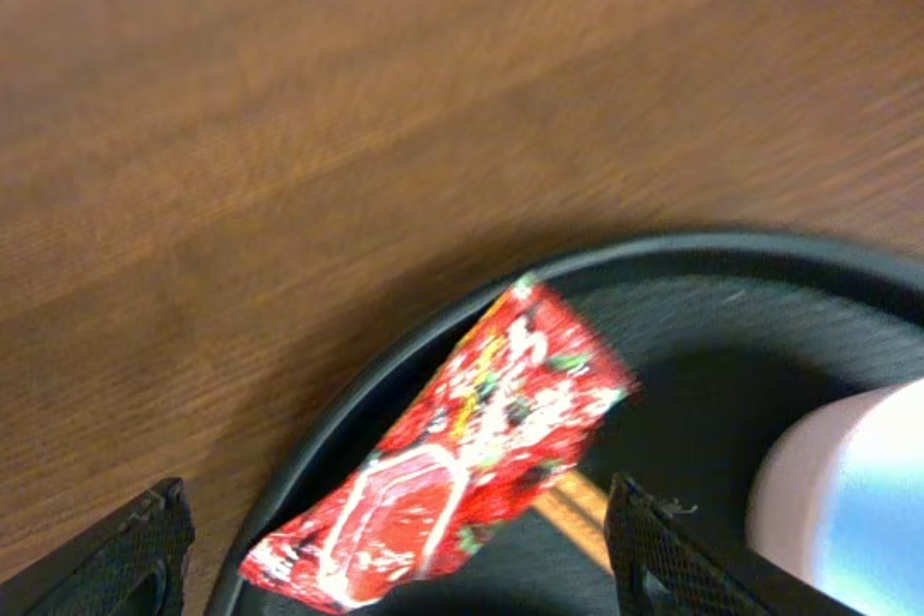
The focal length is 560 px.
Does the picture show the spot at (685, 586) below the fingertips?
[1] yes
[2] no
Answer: [1]
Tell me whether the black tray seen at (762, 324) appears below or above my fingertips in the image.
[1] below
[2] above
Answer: [2]
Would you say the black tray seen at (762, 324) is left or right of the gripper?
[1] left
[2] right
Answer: [2]
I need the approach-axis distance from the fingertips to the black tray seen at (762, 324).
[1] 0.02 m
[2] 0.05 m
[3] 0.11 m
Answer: [3]
